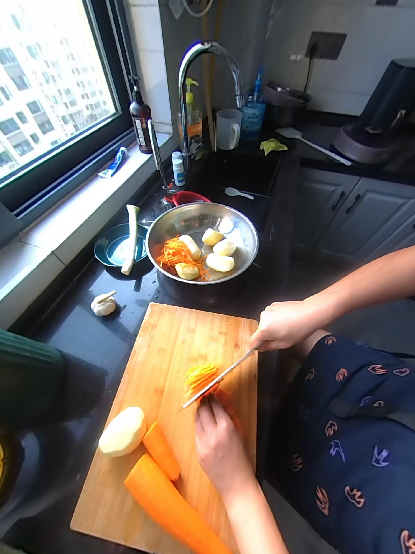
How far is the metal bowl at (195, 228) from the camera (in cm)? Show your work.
Endpoints: (145, 242), (259, 242)
Physical size ~ 34.3 cm
Apparent size = 259 - 145 = 114 px
Focal length ~ 190 px
Distance from the camera = focal length * physical size / apparent size = 190 * 34.3 / 114 = 57.2 cm
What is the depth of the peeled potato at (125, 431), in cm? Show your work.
Endpoints: (142, 410), (104, 454)
Physical size ~ 10.1 cm
Apparent size = sqrt((142 - 104)**2 + (454 - 410)**2) = 58 px
Distance from the camera = focal length * physical size / apparent size = 190 * 10.1 / 58 = 33.1 cm
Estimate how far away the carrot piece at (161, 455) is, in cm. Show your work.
Endpoints: (149, 428), (177, 480)
Physical size ~ 10.0 cm
Apparent size = sqrt((177 - 149)**2 + (480 - 428)**2) = 59 px
Distance from the camera = focal length * physical size / apparent size = 190 * 10.0 / 59 = 32.2 cm
